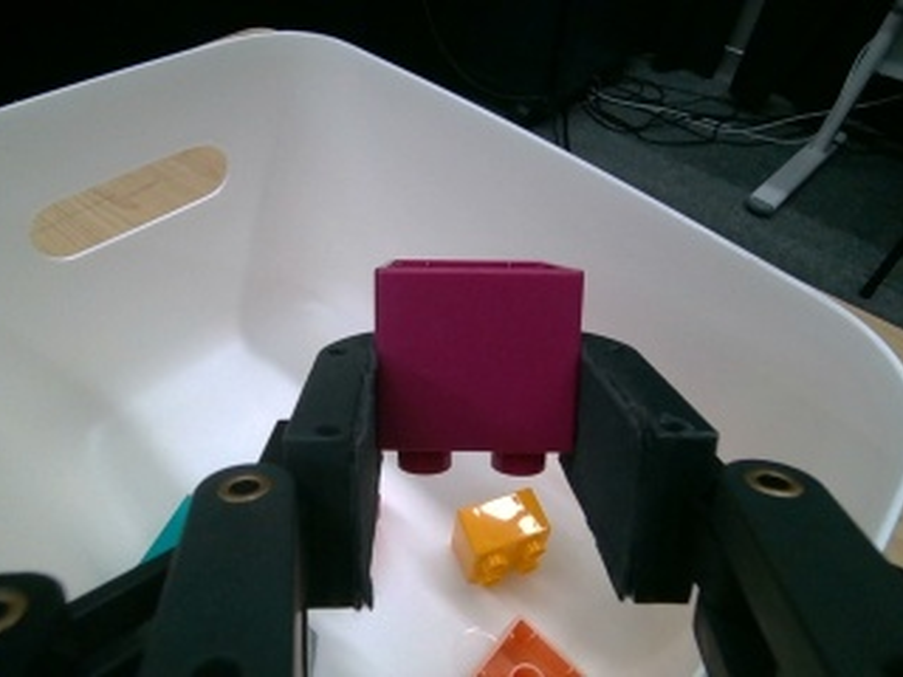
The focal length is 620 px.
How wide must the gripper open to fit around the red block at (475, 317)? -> The width of the red block at (475, 317) is 3.0 cm.
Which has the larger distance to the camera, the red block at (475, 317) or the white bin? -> Of the red block at (475, 317) and the white bin, the more remote from the camera is the white bin.
